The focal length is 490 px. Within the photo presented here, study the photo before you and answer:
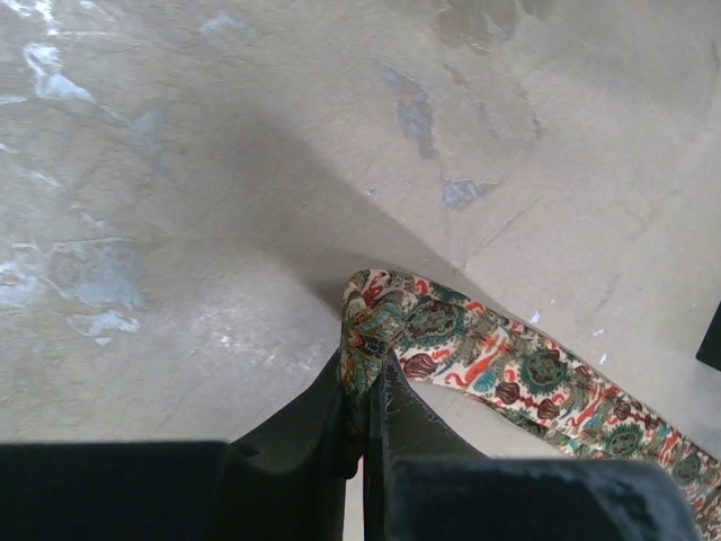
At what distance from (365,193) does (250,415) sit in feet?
0.328

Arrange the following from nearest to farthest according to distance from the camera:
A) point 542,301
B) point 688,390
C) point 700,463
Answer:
point 542,301 < point 688,390 < point 700,463

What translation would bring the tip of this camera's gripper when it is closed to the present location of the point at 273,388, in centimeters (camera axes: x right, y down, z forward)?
(-3.8, 2.1, 5.0)

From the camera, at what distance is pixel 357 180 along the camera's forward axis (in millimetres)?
182

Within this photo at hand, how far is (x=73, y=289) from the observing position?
158 mm

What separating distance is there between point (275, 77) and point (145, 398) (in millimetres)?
121

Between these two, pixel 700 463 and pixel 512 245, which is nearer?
pixel 512 245

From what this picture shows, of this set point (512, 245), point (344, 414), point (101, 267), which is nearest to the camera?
point (344, 414)

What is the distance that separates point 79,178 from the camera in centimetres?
14.8

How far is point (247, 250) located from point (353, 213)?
0.136 feet

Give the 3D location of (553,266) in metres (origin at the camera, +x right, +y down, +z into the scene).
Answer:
(0.097, -0.002, 0.237)

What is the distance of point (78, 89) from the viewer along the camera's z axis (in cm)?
14.1

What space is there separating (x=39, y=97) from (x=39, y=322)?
6.8 cm

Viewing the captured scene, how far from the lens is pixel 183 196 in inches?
6.33

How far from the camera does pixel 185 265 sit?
0.553ft

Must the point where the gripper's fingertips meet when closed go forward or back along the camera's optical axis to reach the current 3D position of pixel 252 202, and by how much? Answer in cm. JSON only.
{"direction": "forward", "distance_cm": 2.2}

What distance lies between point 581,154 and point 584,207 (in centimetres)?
2.7

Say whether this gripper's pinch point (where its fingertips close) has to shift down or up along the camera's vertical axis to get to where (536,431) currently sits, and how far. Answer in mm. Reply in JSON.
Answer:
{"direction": "down", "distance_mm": 65}

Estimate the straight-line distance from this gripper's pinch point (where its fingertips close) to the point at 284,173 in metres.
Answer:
0.071

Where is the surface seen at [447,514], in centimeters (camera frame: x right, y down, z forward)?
(0.6, 1.5, 3.0)

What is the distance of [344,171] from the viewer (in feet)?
0.587

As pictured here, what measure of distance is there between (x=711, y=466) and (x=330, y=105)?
417mm

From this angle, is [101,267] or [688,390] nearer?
[101,267]

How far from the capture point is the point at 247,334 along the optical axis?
0.186m

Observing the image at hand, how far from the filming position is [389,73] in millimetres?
173

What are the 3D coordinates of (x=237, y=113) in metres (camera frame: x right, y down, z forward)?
(-0.039, -0.051, 0.159)

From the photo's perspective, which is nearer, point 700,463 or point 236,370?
point 236,370
